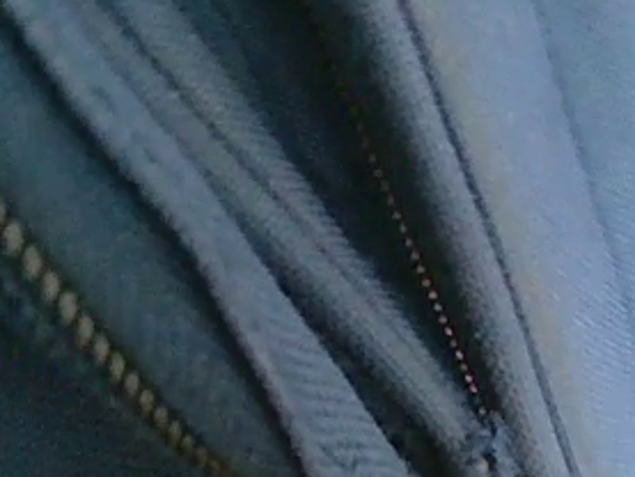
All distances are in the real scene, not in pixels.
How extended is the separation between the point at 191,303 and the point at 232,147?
0.01 meters

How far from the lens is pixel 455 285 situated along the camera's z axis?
0.09 meters

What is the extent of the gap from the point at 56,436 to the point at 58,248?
20mm

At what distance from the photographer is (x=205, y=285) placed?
0.07 metres

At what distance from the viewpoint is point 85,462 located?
0.08m

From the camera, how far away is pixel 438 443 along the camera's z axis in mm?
86

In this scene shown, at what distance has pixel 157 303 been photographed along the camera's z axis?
6.8 cm

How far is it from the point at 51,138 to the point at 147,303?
0.01 meters

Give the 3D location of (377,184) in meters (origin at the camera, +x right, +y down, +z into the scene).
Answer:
(0.006, -0.005, 0.087)

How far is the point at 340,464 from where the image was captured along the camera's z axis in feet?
0.23

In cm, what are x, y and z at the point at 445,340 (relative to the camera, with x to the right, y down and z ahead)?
(1.3, 1.1, 9.3)

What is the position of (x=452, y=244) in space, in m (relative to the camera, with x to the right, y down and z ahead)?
(0.013, 0.001, 0.087)

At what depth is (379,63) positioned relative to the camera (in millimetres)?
80

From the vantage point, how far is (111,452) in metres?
0.08

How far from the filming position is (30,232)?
65mm
